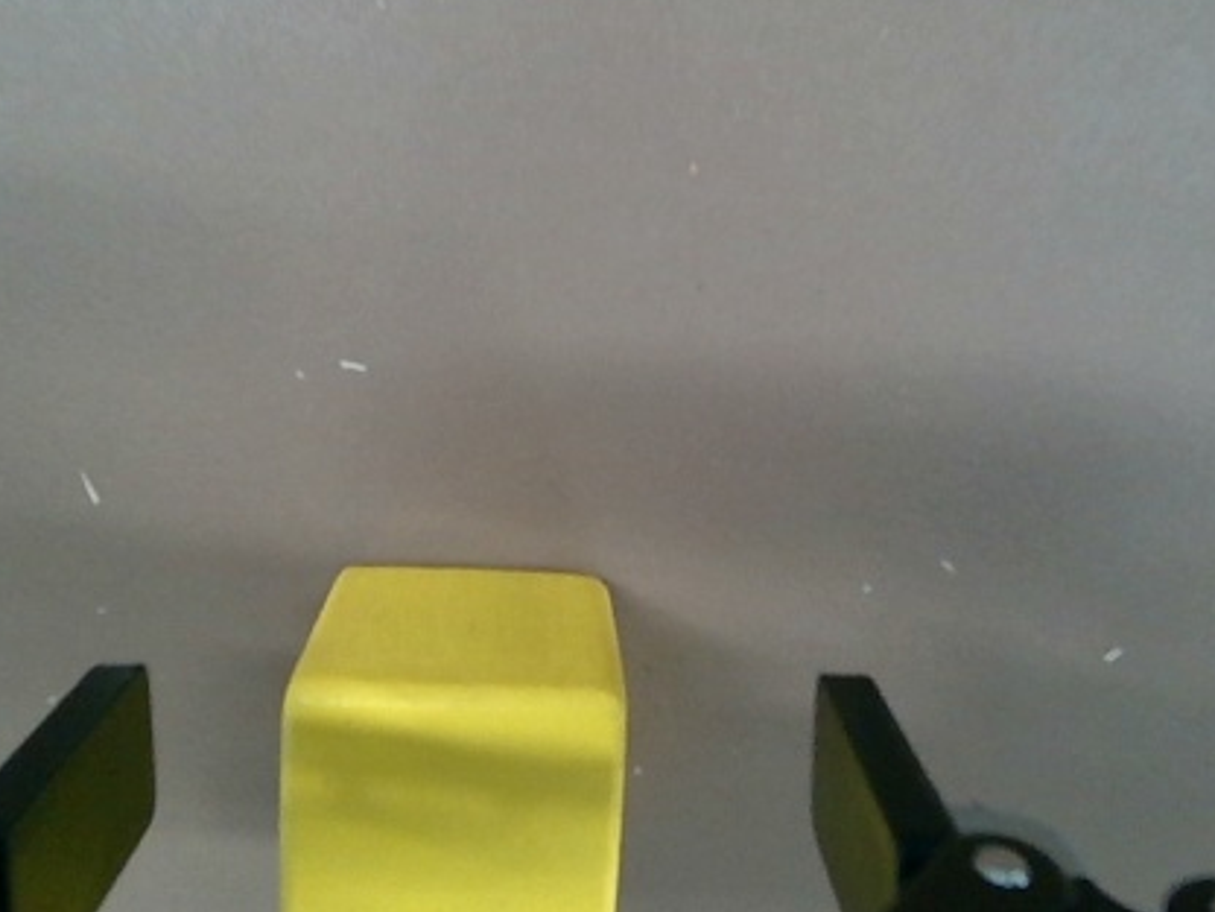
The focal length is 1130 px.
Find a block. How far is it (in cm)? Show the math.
Pixel: (454, 711)
Edges: (281, 777), (623, 777)
Span in the image = 623 − 281 = 342 px
Physical span ≈ 4.9 cm
Depth = focal length × physical span / span in the image = 1130 × 4.9 / 342 = 16.2 cm
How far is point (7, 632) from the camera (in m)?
0.209
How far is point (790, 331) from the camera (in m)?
0.202
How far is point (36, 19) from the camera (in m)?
0.193
